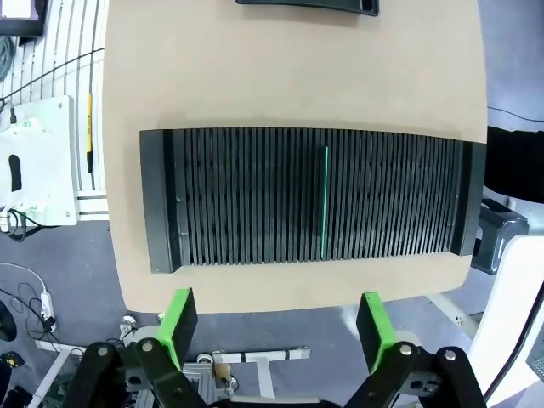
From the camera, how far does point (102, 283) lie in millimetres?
1340

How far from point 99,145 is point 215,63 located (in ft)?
0.914

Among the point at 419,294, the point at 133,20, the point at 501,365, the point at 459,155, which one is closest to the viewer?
the point at 133,20

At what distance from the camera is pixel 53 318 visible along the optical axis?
4.342ft

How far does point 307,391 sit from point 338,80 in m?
1.802

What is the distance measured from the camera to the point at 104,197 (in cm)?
50.5

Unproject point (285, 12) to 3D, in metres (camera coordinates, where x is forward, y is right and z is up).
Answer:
(0.345, 0.016, 0.267)

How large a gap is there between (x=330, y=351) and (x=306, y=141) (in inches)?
59.57

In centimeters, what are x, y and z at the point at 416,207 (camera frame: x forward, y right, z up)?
(40.9, 21.0, 0.6)

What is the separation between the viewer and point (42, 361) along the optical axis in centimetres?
141.5

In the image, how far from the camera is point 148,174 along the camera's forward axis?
1.091 feet

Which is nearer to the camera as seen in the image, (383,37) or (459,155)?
(383,37)

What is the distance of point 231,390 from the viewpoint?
1.518 metres

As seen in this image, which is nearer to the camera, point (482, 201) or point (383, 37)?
point (383, 37)

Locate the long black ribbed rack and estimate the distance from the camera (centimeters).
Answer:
(229, 199), 37.4 centimeters

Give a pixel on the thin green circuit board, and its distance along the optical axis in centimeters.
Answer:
[325, 199], 38.6 centimeters

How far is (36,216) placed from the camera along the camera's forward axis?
0.474 metres

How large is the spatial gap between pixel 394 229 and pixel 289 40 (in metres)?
0.301

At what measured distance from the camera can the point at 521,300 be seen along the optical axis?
1.788 feet
